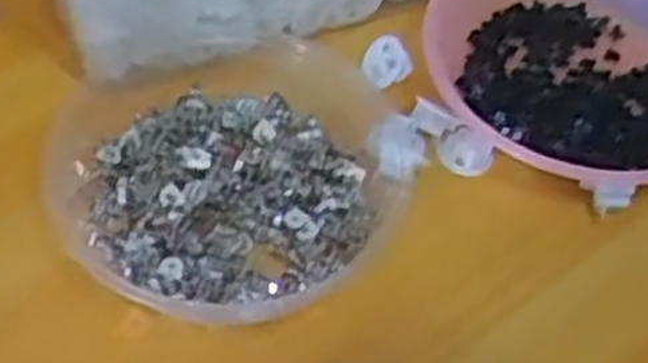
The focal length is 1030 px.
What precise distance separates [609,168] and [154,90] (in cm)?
26.1

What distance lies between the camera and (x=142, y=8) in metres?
0.591

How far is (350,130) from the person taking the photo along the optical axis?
62.0 cm

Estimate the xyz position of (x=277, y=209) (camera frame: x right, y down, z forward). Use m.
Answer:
(-0.025, 0.015, 0.556)

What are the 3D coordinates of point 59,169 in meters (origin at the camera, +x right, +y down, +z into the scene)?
(-0.143, -0.007, 0.552)

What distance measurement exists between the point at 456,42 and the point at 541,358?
233mm

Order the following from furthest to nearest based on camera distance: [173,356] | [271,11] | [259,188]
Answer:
1. [271,11]
2. [259,188]
3. [173,356]

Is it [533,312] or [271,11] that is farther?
[271,11]

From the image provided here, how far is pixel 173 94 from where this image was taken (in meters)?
0.602

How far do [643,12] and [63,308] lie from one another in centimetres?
41.4

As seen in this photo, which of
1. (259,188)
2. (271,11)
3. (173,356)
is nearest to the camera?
(173,356)

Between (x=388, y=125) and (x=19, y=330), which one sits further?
(x=388, y=125)

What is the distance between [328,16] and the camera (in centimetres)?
65.4

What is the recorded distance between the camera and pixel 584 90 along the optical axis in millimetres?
636

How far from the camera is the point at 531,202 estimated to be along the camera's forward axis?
0.607 meters

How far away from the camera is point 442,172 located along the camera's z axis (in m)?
0.617

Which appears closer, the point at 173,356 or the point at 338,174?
the point at 173,356

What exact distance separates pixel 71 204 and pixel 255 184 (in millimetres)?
100

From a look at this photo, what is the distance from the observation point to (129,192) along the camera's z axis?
55.4cm

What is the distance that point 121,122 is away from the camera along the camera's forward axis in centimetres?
58.8

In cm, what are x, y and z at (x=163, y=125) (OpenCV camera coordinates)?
(-9.2, -3.2, 58.8)

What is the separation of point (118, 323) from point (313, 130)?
0.530 feet

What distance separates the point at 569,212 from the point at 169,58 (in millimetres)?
249
